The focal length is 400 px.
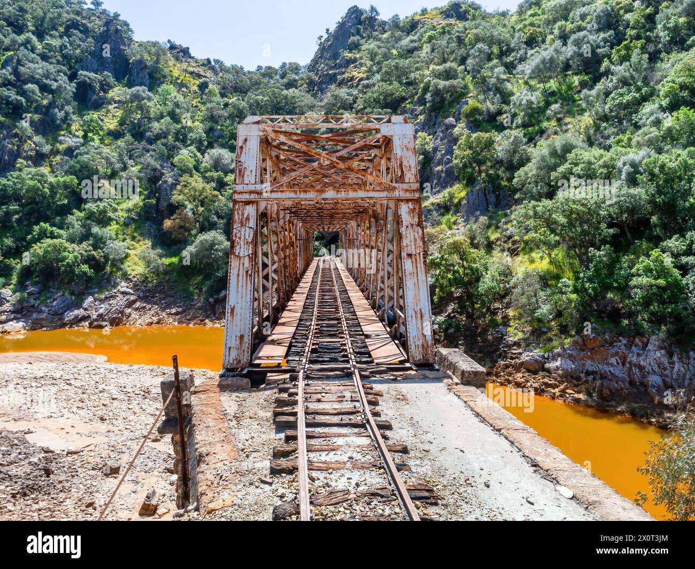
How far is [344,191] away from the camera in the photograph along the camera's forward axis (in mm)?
9102

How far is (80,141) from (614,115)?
64896 millimetres

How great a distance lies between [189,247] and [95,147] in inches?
1103

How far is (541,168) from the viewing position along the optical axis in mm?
27609

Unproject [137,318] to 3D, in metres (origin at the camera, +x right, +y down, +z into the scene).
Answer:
(-20.07, 3.26, 37.88)

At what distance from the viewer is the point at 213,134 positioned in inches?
2552

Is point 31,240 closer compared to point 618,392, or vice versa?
point 618,392

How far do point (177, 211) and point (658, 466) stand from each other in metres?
47.2

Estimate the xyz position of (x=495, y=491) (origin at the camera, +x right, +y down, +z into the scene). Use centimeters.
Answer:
(156, 219, 419)

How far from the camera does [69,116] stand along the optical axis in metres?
62.2

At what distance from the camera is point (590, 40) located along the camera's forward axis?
40.7m

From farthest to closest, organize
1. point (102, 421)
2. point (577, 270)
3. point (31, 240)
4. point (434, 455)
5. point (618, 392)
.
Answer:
1. point (31, 240)
2. point (577, 270)
3. point (618, 392)
4. point (102, 421)
5. point (434, 455)

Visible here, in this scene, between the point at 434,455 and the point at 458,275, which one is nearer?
the point at 434,455

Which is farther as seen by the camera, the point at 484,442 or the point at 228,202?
the point at 228,202

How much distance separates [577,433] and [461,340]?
9.04 meters

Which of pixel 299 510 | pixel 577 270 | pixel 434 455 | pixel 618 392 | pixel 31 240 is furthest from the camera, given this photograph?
pixel 31 240

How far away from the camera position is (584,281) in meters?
18.7

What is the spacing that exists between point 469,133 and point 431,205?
7545mm

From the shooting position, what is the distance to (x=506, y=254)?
2733cm

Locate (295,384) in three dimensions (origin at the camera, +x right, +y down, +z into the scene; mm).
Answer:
(-943, 1836, 7254)

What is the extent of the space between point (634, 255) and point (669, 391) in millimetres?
6436

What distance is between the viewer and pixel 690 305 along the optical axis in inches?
606

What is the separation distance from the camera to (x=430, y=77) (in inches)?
2138
